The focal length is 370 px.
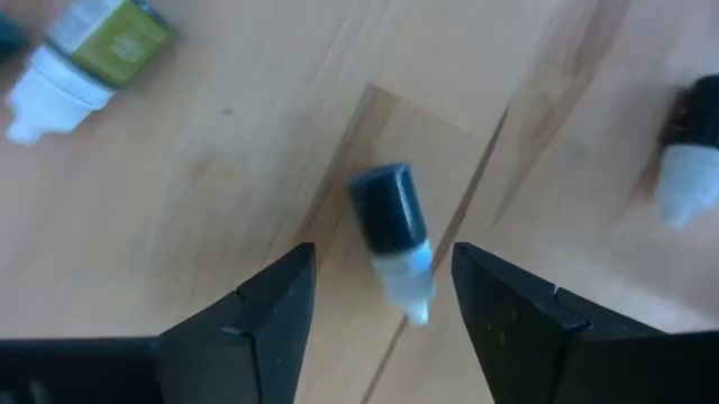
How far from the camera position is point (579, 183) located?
0.123 meters

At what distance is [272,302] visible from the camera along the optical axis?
0.228 feet

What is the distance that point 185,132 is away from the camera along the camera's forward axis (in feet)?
0.350

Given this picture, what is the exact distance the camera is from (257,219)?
0.369 feet

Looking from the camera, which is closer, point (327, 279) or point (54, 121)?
point (54, 121)

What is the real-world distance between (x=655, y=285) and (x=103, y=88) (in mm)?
188

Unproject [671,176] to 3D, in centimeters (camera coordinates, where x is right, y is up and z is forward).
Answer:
(10.1, 0.8, 11.7)

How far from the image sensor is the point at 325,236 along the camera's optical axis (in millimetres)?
116

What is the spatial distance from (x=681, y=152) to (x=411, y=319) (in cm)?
10.2

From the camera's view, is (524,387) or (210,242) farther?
(210,242)

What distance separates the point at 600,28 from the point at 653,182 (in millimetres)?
56

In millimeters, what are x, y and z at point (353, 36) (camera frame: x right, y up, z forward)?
(-2, 49, 108)

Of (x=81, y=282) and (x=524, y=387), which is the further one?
(x=81, y=282)

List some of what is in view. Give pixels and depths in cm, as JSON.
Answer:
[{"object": "dark-capped bottle", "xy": [393, 238], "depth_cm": 10.1}, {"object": "green-labelled bottle", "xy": [89, 48], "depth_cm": 8.5}]

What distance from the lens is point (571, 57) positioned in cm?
11.7

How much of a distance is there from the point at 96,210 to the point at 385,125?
90mm

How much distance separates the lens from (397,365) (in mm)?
125

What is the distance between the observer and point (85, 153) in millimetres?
104
